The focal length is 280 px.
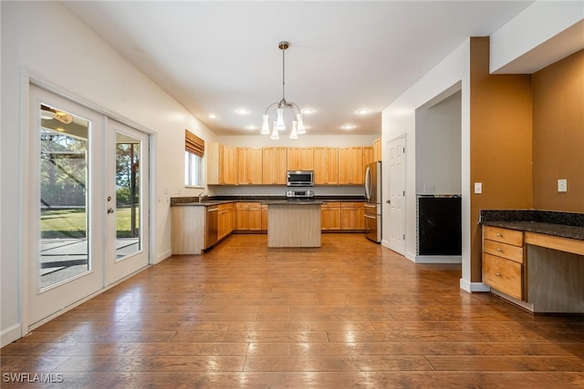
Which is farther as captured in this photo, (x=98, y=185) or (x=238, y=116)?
(x=238, y=116)

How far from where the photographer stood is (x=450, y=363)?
1.70 metres

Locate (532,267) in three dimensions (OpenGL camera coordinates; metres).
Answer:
(2.10, -0.64, -2.43)

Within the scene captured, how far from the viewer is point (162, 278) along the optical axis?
11.5 ft

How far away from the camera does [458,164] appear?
14.0 ft

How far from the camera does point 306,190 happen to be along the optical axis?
306 inches

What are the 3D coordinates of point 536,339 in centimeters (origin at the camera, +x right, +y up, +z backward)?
(175, -104, -200)

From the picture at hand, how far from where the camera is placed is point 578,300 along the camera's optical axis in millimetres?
2412

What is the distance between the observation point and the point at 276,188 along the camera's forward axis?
314 inches

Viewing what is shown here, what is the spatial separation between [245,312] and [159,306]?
0.86 m

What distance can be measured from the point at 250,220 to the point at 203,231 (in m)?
2.57

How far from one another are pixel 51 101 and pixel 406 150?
14.7 feet

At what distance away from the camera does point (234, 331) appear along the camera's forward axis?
2117 mm

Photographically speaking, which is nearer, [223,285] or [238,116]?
[223,285]

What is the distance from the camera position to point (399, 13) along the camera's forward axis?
2580 millimetres

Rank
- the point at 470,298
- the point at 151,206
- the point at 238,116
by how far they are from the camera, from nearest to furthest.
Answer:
the point at 470,298 < the point at 151,206 < the point at 238,116

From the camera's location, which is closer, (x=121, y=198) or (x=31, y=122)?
(x=31, y=122)

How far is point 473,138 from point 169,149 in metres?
4.36

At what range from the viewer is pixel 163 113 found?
177 inches

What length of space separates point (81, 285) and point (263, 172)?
5328 mm

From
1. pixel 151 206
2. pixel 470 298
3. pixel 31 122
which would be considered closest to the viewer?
pixel 31 122

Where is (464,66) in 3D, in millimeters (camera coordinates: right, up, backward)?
(1928, 1435, -3100)

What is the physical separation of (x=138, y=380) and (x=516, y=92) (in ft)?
13.6
